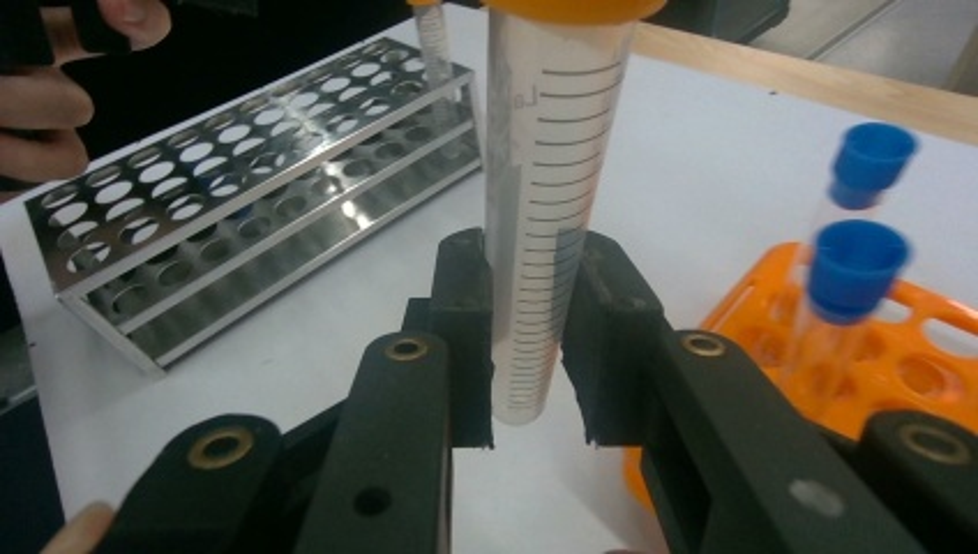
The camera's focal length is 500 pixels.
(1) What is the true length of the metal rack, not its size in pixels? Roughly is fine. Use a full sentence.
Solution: The actual length of the metal rack is close to 9 inches.
